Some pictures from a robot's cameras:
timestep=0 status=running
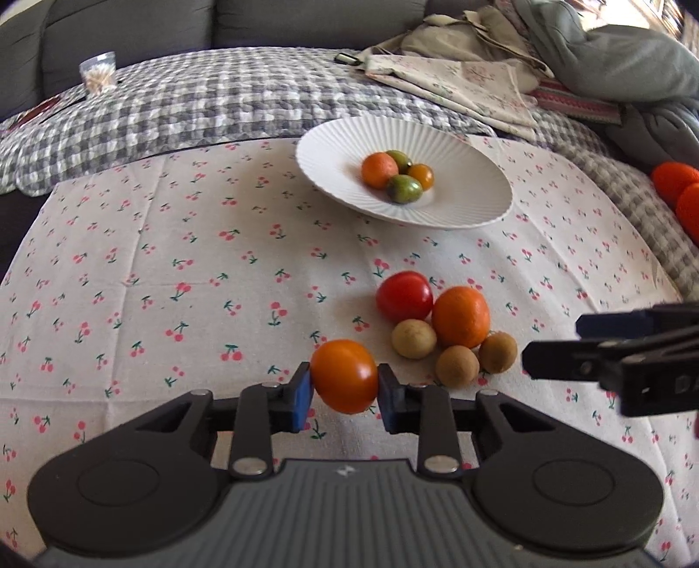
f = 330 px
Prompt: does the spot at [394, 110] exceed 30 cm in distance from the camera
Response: yes

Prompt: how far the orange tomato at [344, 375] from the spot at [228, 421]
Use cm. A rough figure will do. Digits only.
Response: 6

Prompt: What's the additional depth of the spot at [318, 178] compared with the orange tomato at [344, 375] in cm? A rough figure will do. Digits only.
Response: 12

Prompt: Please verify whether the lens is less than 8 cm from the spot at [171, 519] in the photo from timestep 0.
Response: yes

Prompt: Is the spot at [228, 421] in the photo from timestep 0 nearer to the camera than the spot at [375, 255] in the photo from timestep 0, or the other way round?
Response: spot at [228, 421] in the photo from timestep 0

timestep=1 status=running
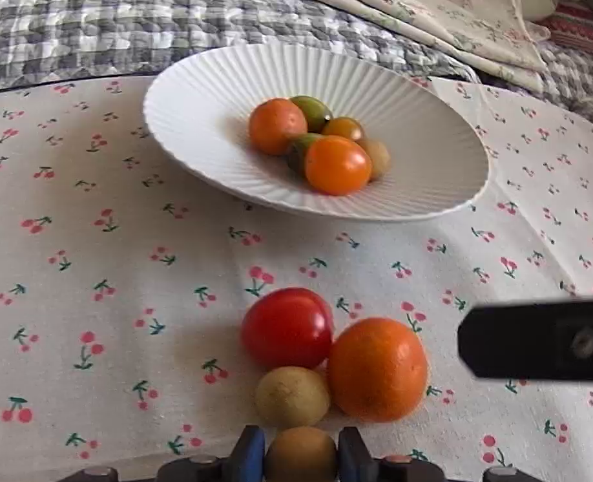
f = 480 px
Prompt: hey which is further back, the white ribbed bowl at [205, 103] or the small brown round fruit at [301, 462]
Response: white ribbed bowl

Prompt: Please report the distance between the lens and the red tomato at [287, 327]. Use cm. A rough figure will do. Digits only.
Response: 18

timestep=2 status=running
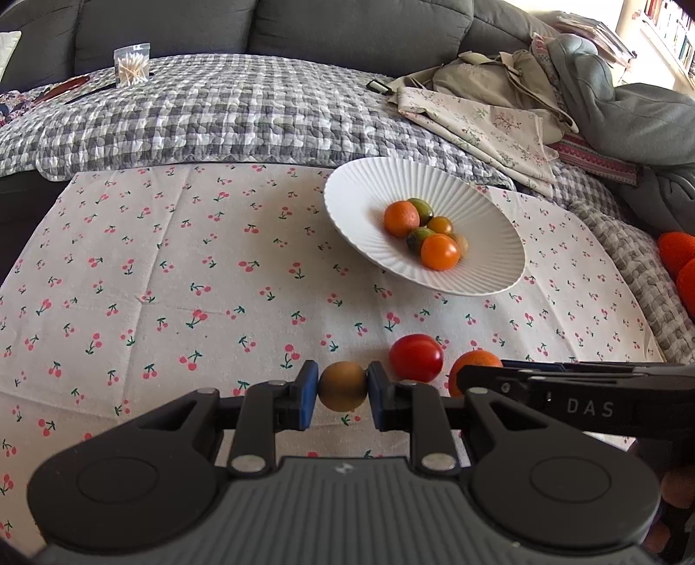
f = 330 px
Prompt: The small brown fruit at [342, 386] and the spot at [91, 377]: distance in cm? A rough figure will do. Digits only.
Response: 18

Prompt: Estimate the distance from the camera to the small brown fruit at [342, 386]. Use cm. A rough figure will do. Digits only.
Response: 14

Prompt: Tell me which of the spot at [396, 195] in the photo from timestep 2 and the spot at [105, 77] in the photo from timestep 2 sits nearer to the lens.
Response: spot at [396, 195] in the photo from timestep 2

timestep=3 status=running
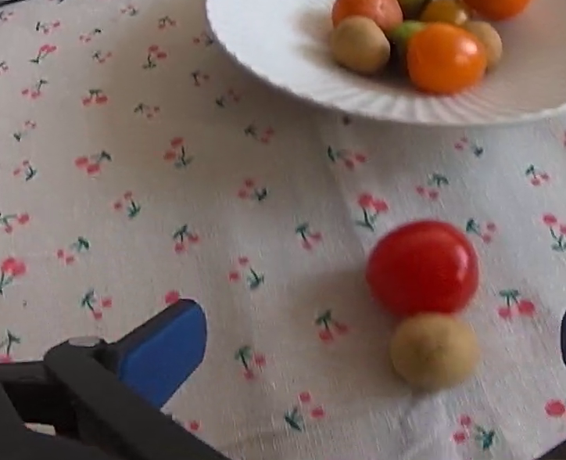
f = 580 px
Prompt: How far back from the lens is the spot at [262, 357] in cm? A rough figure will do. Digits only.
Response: 19

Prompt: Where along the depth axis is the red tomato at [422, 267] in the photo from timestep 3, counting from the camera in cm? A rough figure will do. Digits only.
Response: 18

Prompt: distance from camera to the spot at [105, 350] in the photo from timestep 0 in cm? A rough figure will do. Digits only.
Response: 18

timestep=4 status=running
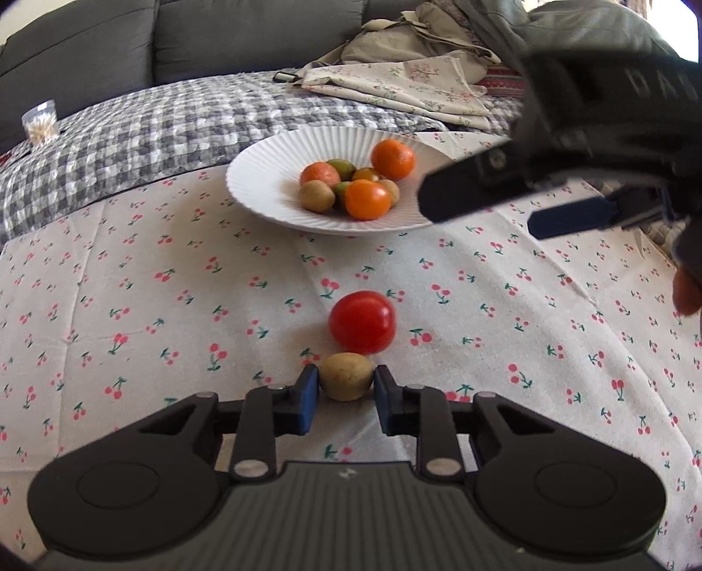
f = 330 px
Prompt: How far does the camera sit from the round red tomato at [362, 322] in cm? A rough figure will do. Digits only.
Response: 17

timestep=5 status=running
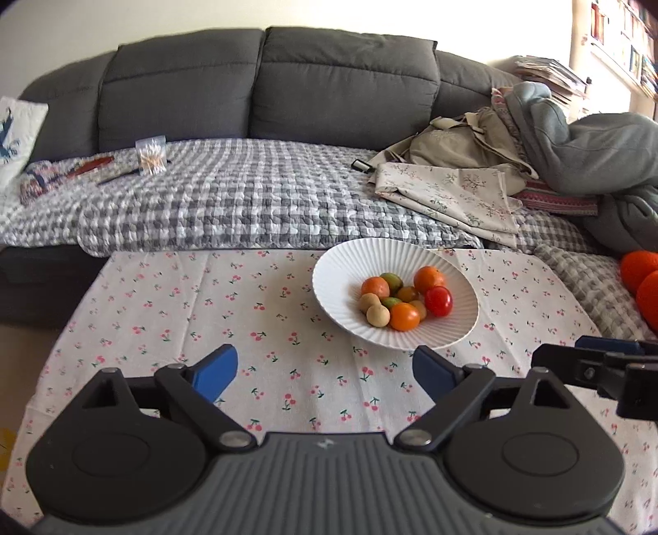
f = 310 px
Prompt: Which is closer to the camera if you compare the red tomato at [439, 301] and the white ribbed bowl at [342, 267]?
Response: red tomato

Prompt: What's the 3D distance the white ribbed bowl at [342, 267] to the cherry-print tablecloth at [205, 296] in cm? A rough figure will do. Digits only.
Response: 19

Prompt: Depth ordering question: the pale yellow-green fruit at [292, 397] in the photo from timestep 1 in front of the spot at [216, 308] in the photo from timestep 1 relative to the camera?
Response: yes

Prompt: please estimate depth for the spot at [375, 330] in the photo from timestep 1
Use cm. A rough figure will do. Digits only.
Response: 18

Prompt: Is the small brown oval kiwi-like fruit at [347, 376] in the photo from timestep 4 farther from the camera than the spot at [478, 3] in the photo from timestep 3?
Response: no

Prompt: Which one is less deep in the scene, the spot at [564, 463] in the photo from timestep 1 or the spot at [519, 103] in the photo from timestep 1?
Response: spot at [564, 463] in the photo from timestep 1

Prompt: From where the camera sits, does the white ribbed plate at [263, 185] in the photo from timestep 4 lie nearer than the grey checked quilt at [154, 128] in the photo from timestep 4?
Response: yes

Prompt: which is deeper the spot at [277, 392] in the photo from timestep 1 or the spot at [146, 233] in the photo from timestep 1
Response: spot at [146, 233] in the photo from timestep 1

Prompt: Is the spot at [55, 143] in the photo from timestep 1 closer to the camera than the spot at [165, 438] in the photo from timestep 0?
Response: no

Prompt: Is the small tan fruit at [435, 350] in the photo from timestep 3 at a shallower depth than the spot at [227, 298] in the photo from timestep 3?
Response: yes

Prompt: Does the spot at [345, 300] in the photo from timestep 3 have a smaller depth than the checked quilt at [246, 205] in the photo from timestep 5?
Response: yes

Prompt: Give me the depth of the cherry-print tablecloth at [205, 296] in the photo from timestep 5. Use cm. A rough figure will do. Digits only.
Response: 38

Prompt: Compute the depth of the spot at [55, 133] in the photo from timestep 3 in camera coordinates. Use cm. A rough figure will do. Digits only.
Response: 27

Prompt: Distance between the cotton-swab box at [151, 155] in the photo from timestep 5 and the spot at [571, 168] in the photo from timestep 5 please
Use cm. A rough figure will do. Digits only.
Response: 95

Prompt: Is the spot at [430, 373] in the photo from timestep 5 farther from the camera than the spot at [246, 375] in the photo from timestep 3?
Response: no

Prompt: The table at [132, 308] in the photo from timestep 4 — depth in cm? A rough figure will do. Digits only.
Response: 20

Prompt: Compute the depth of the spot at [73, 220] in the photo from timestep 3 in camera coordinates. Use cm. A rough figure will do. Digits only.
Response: 24

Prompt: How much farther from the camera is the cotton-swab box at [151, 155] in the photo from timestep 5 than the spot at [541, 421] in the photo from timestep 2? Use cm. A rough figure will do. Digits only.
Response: 49

